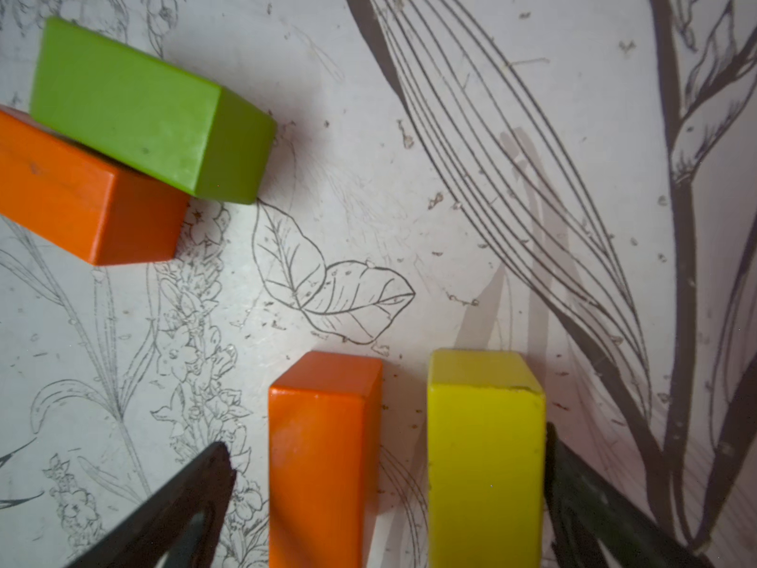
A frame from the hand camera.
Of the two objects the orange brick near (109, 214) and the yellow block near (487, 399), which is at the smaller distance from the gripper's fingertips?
the yellow block
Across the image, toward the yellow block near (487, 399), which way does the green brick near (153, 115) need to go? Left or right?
right
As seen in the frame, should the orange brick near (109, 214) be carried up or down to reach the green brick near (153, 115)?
up
